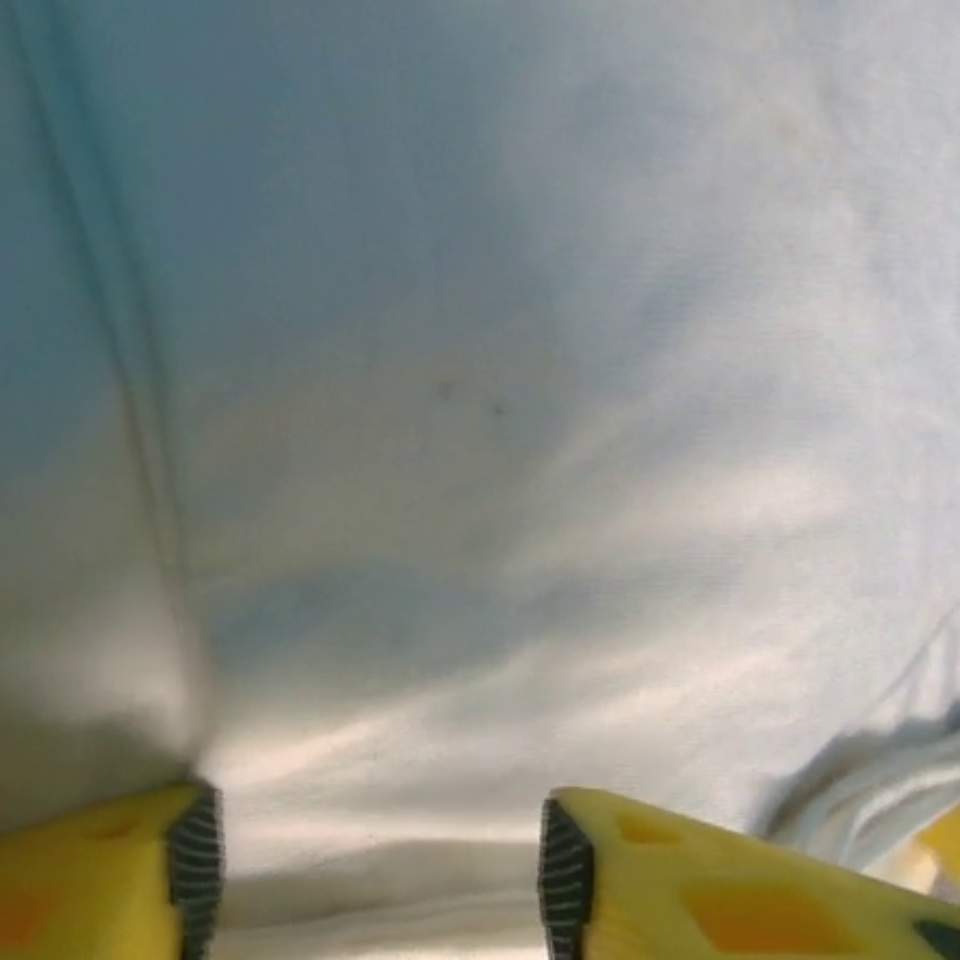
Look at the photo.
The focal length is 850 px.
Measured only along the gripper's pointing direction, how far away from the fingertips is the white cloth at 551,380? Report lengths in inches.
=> 0.7
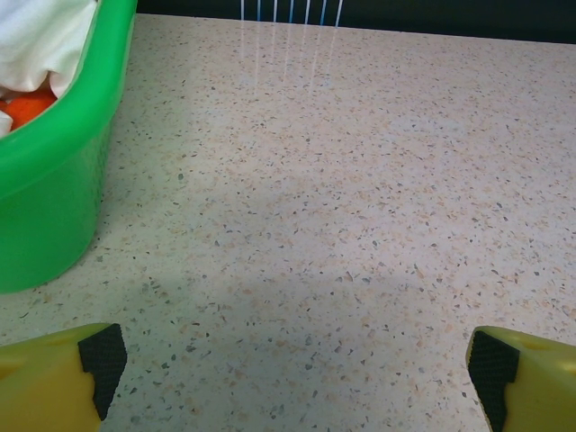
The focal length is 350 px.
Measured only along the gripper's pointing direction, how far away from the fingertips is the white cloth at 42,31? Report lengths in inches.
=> 5.0
